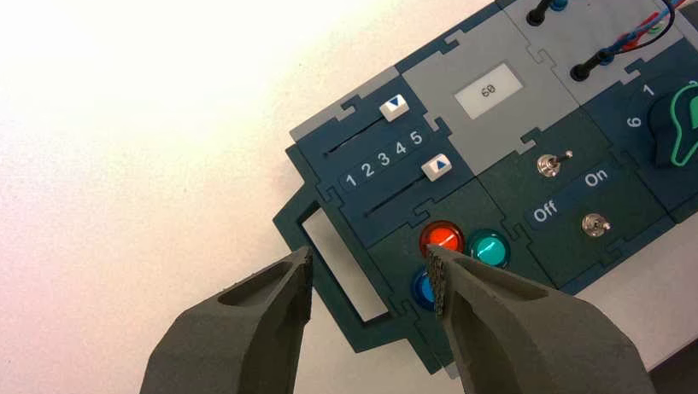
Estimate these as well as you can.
<question>is pixel x=18, y=55 further away than 20 cm from cam
Return a boolean.</question>
<answer>True</answer>
<question>is pixel x=261, y=95 further away than 80 cm from cam
Return a boolean.</question>
<answer>False</answer>
<question>is pixel x=142, y=348 further away than 80 cm from cam
Return a boolean.</question>
<answer>False</answer>
<question>is pixel x=63, y=124 further away than 75 cm from cam
Return a boolean.</question>
<answer>False</answer>
